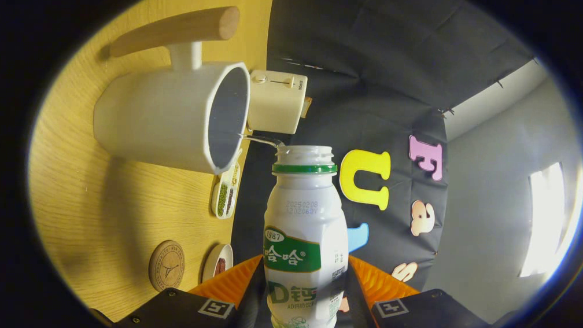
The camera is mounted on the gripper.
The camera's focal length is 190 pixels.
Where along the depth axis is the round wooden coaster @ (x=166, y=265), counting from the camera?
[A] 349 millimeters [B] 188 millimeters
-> [B]
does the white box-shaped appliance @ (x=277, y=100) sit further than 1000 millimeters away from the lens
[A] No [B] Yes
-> [A]
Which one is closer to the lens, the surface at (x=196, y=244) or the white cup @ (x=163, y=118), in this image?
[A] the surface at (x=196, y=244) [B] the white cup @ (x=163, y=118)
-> [B]
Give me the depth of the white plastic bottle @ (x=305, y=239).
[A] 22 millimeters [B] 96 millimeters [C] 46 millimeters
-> [B]
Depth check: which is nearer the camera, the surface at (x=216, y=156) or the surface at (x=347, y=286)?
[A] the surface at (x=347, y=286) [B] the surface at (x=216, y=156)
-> [A]
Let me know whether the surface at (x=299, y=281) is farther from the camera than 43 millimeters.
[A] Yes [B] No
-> [A]
